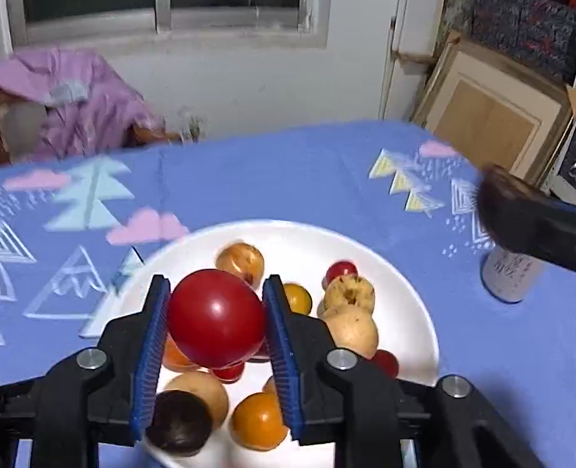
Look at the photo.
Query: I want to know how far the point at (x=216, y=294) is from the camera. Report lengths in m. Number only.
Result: 0.11
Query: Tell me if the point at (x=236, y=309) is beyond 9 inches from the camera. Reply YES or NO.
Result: NO
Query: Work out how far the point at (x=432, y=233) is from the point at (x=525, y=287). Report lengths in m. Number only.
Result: 0.14
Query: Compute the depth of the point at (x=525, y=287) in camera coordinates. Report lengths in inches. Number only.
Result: 14
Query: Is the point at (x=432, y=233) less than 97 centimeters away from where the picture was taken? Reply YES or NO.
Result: YES
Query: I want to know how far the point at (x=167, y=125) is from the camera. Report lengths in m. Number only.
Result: 1.29
